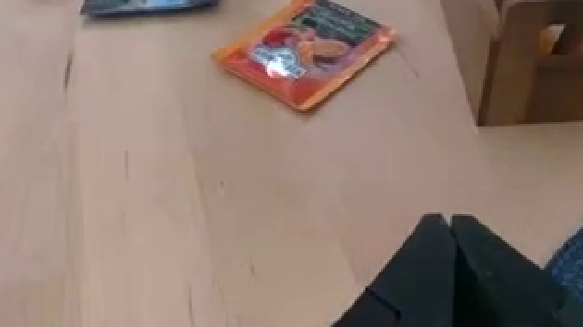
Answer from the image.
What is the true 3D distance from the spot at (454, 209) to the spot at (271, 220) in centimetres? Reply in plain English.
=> My estimate is 7.3 centimetres.
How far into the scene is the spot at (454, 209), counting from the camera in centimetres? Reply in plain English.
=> Approximately 23.4 centimetres.
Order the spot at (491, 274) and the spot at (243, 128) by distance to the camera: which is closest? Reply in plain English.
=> The spot at (491, 274) is in front.
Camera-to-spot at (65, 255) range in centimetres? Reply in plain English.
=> Estimated at 23.9 centimetres.
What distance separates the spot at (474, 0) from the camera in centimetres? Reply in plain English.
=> It's roughly 25.5 centimetres from the lens.
